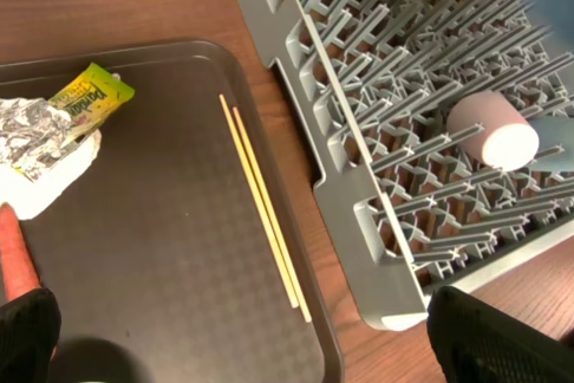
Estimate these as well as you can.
Since the small pink cup won't move, the yellow packet must go to the right in the image to meet it.
The displacement taking the brown tray at (149, 244) to the yellow packet at (96, 93), expressed in the camera's left/right, up/down and forward/back, is 2 in left, 6 in up and 0 in forward.
Horizontal move in the image needed to bring the small pink cup to the carrot: left.
